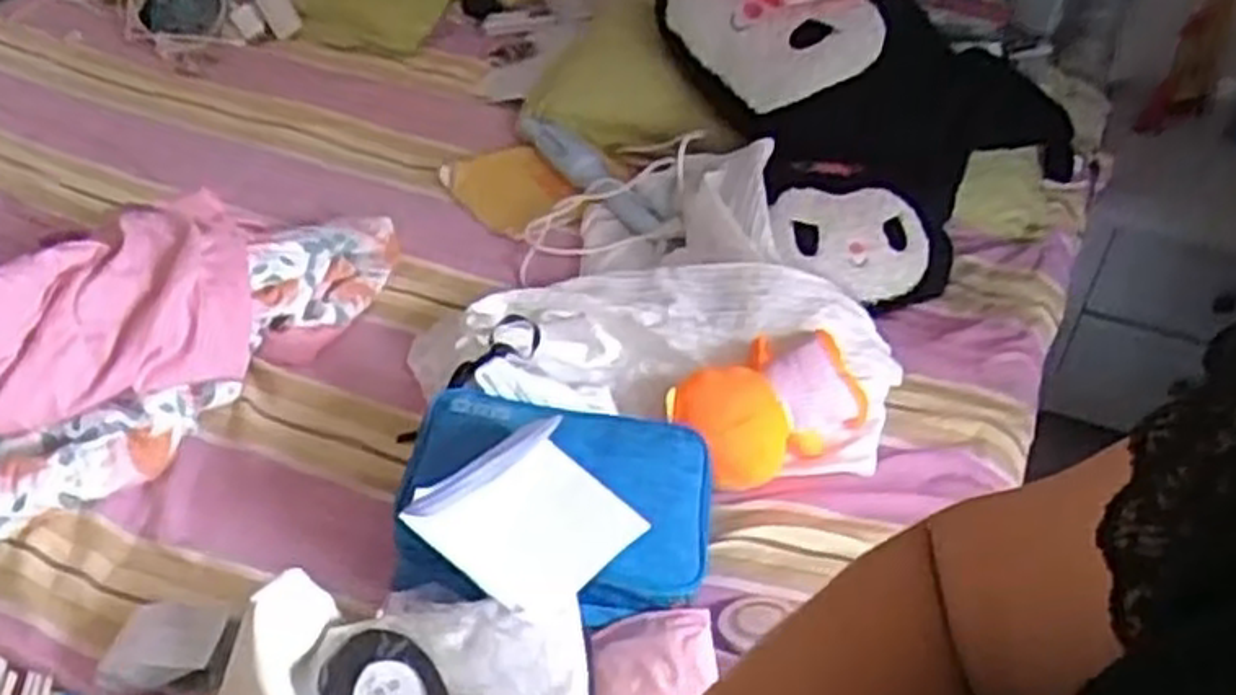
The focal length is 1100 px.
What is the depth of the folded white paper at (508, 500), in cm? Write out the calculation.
Endpoints: (418, 535), (562, 416)
Actual span ~ 15.6 cm
Apparent span = sqrt((562 - 418)**2 + (535 - 416)**2) = 187 px
Depth = focal length * actual span / apparent span = 1100 * 15.6 / 187 = 91.8 cm
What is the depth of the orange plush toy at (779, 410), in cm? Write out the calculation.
Endpoints: (671, 422), (831, 334)
Actual span ~ 18.5 cm
Apparent span = sqrt((831 - 671)**2 + (422 - 334)**2) = 183 px
Depth = focal length * actual span / apparent span = 1100 * 18.5 / 183 = 111.2 cm
